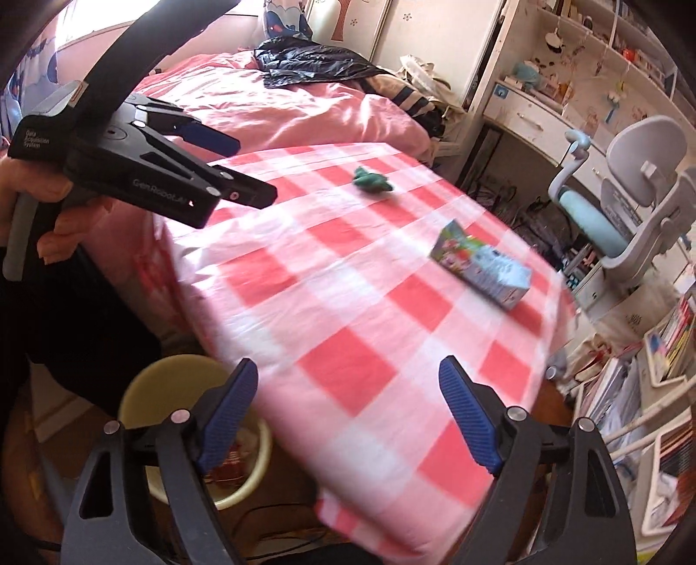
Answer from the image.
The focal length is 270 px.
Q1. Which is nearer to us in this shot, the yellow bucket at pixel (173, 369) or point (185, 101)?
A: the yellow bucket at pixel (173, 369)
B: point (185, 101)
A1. A

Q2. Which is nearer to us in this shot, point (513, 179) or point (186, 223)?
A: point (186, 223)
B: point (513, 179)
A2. A

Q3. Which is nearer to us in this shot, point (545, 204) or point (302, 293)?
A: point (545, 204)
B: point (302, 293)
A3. B

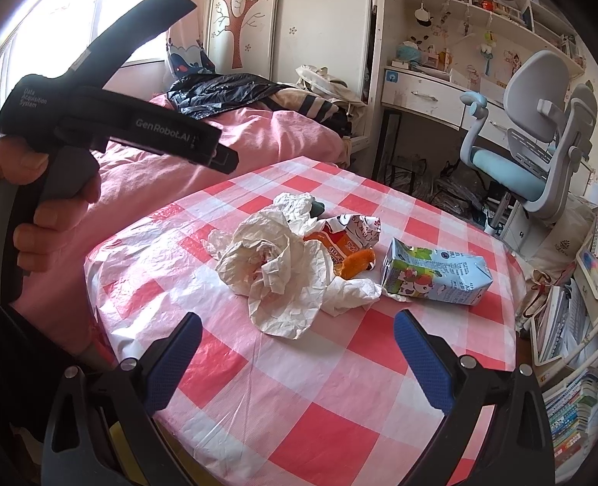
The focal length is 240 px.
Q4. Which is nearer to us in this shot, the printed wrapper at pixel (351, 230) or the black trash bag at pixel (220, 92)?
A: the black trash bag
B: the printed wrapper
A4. B

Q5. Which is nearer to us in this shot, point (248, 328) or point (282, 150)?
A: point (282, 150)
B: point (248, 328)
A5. B

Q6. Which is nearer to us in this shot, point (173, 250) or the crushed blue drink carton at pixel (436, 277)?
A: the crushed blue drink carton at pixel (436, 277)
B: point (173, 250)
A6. A

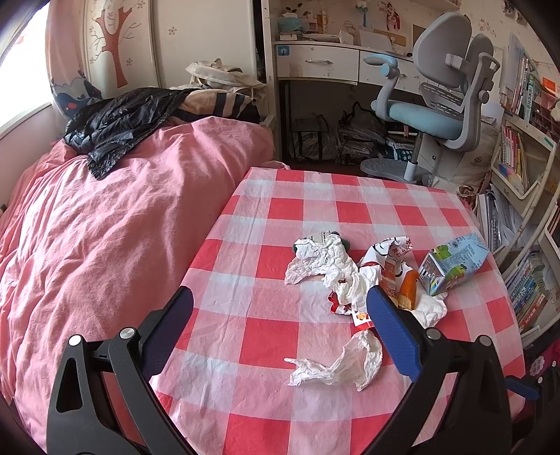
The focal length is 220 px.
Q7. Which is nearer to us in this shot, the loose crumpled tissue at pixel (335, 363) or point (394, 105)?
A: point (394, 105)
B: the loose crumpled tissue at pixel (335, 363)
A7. B

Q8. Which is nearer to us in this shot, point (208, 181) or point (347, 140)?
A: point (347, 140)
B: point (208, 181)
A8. B

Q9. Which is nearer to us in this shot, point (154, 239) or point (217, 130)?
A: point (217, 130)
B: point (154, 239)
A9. B

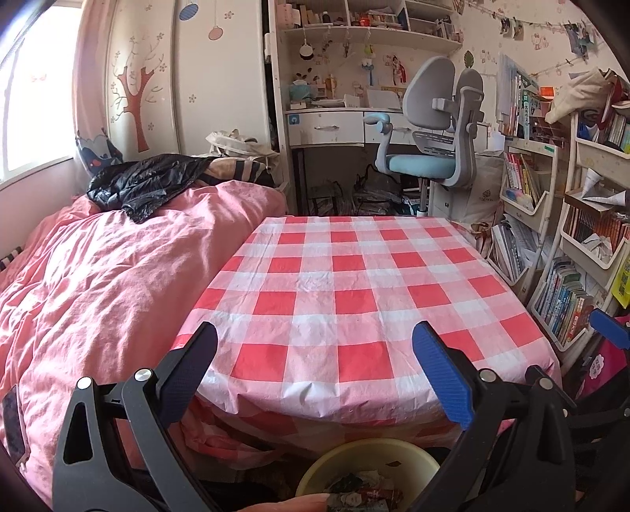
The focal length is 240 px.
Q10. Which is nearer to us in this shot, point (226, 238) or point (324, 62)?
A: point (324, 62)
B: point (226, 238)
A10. B

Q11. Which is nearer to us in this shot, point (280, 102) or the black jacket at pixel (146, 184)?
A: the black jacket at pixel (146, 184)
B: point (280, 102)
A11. A

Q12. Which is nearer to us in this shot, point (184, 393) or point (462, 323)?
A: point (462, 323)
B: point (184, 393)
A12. B

